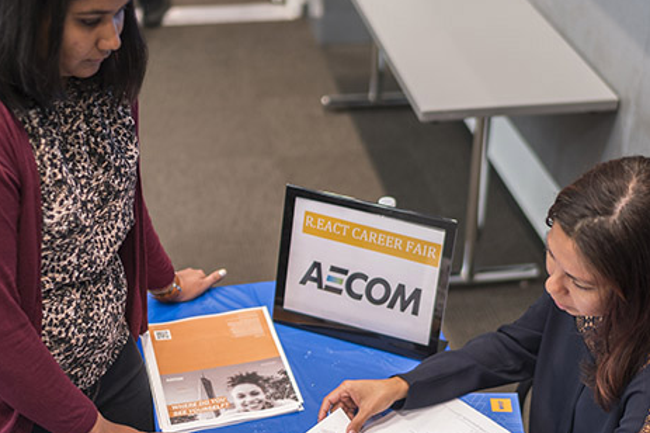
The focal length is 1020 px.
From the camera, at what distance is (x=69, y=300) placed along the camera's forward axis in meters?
1.57

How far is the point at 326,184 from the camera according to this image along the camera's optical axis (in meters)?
3.84

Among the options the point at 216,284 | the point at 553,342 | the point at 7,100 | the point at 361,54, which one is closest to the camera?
the point at 7,100

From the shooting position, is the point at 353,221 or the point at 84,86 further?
the point at 353,221

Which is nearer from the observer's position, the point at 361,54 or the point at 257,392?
the point at 257,392

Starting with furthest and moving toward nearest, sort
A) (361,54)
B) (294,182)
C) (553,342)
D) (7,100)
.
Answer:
(361,54) → (294,182) → (553,342) → (7,100)

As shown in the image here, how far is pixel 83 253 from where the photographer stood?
154 cm

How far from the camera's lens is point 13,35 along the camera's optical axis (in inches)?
52.5

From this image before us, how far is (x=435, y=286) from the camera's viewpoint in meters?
1.84

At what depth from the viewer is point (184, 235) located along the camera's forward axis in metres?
3.55

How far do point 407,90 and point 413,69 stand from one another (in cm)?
14

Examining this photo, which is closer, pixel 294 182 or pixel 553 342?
pixel 553 342

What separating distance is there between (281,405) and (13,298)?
1.73ft

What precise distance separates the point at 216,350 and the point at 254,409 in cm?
18

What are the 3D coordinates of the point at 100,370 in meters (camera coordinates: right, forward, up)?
(-0.37, 1.68, -0.25)

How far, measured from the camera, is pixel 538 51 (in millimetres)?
3186

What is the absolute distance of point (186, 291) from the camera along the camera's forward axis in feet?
6.59

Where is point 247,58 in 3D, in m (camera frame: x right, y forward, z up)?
(-0.36, 4.80, 0.74)

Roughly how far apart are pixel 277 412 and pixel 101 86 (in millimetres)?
612

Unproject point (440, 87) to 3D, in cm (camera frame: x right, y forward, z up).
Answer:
(33, 294, 37)

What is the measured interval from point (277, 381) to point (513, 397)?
42 cm

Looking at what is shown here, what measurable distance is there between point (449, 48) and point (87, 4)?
6.40 feet

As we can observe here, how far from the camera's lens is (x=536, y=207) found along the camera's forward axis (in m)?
3.65
